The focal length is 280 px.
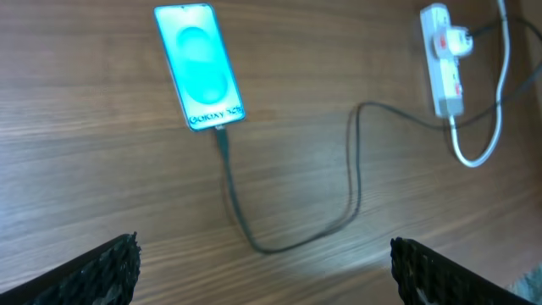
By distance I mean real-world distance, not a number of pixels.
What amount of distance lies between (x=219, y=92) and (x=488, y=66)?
62.5cm

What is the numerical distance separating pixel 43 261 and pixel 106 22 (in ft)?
0.793

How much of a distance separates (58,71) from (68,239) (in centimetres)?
16.2

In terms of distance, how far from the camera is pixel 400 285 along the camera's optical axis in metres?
0.094

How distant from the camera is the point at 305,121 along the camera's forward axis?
38.4 cm

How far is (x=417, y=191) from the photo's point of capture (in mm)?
472

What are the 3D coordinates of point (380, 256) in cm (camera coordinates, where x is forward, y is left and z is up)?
(42.4, -16.9, -16.0)

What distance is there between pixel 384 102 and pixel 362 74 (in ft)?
0.198

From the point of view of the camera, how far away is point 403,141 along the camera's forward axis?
0.467 metres

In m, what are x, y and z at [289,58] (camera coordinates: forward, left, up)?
(0.380, -0.024, 0.131)

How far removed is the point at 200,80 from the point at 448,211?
1.604 ft

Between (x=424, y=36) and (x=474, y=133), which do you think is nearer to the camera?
(x=424, y=36)

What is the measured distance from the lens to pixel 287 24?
0.384m

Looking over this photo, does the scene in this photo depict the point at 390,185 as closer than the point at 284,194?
No

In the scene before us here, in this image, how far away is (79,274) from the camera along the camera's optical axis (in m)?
0.067

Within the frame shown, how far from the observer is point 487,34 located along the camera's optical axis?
24.23 inches

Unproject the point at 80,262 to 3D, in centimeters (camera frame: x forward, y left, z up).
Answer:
(7.0, 5.0, -2.8)

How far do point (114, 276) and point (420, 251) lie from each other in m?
0.093

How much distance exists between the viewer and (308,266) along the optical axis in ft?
1.204

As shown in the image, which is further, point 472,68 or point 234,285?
point 472,68

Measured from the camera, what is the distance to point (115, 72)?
0.939ft

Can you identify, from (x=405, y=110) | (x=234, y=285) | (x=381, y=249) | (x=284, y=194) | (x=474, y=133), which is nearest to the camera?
(x=234, y=285)

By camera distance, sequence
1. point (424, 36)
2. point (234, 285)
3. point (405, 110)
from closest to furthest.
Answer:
point (234, 285) → point (405, 110) → point (424, 36)
